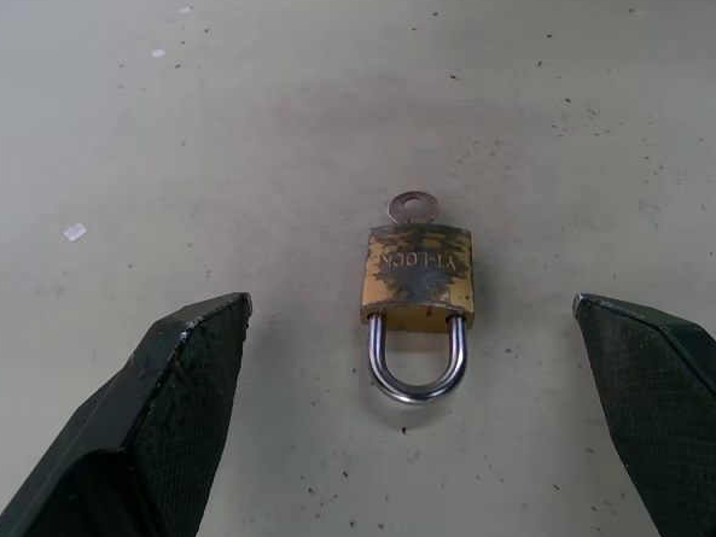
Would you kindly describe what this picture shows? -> A worn brass padlock with a key in it lies on a pale, speckled surface between two dark gripper fingers.
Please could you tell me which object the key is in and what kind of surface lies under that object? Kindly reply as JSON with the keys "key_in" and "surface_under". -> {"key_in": "padlock", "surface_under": "pale grey speckled surface"}
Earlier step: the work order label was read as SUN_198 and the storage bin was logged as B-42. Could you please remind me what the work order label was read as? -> SUN_198
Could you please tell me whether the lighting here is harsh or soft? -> Soft and fairly dim
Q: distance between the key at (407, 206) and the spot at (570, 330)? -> 2.0 inches.
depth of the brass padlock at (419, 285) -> 3.9 inches.
